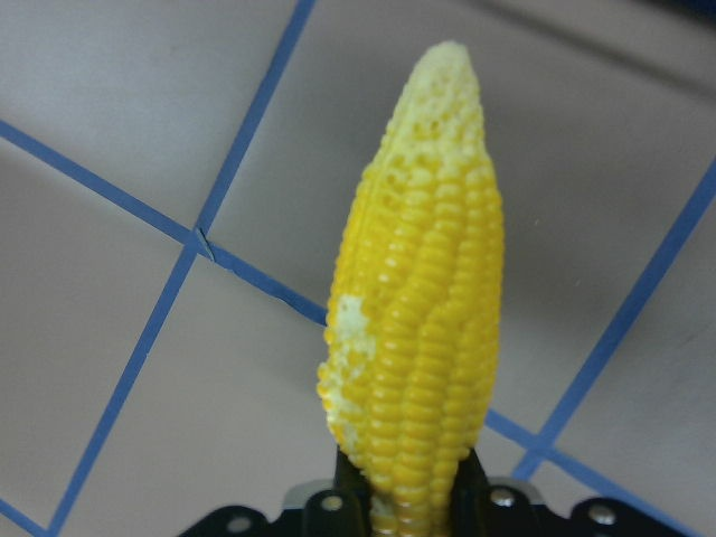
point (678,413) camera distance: 280 millimeters
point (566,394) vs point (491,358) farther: point (566,394)
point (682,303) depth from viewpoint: 275 millimeters
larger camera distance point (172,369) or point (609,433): point (172,369)
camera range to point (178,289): 329 millimeters
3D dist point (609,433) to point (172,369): 264 millimeters
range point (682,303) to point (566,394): 78 millimeters
